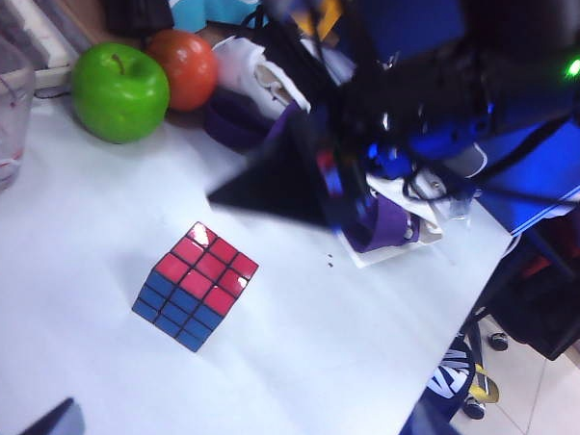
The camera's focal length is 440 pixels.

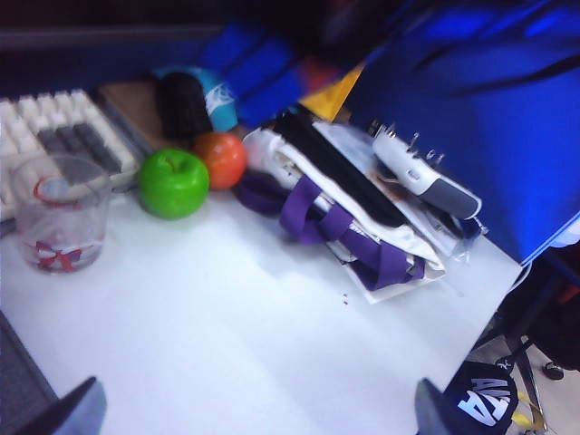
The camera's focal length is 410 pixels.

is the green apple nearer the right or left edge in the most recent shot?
Left
